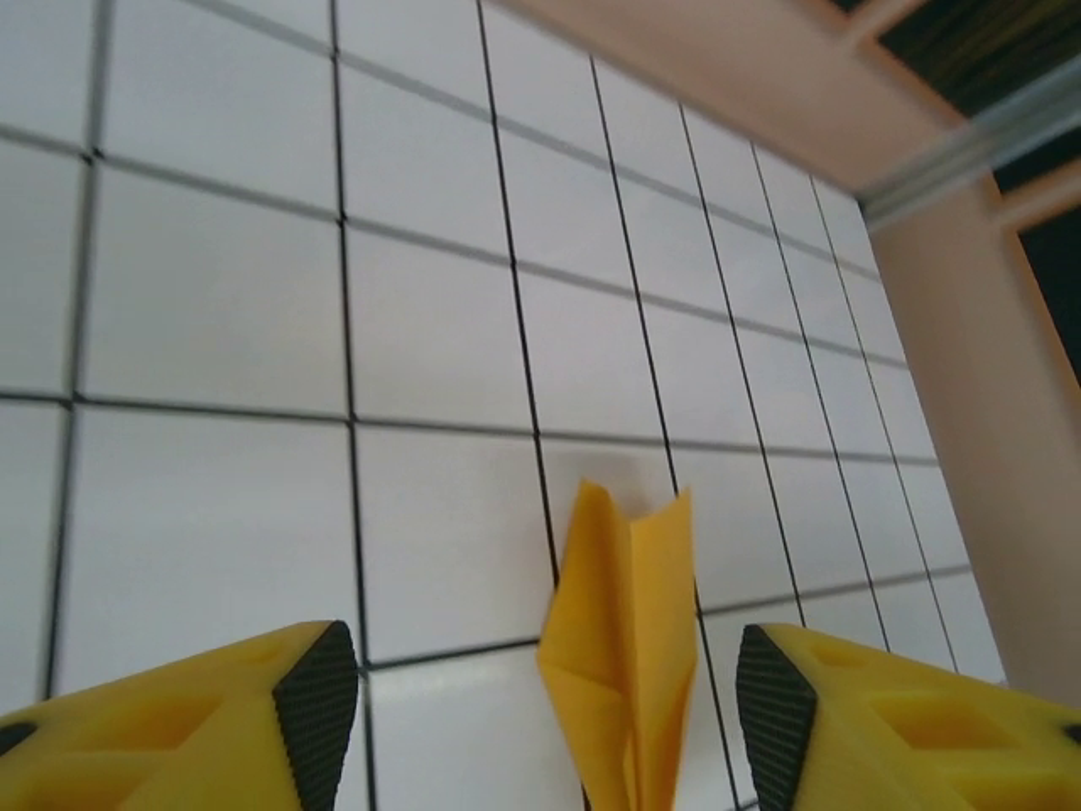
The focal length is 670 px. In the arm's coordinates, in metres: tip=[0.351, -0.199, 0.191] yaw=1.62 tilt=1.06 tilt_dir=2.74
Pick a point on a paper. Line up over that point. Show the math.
Paper: pixel (617, 654)
Where the gripper would land: (212, 693)
Error right in the picture ≈ 0.177 m
Error up in the picture ≈ 0.022 m
Picture right, in the arm's axes = (cos(yaw), sin(yaw)) = (cos(1.62), sin(1.62)) = (-0.049, 0.999)
Picture up, in the arm's axes = (-sin(yaw), cos(yaw)) = (-0.999, -0.049)
Move = error right * picture right + error up * picture up = 0.177 * (-0.049, 0.999) + 0.022 * (-0.999, -0.049) = (-0.031, 0.176) m
New position = tip + move = (0.351, -0.199) + (-0.031, 0.176) = (0.320, -0.023) m
Length of the move = sqrt((-0.031)^2 + 0.176^2) = 0.179 m
Lined up to begin with (within 0.02 m)? 0.179 >= 0.02, so no
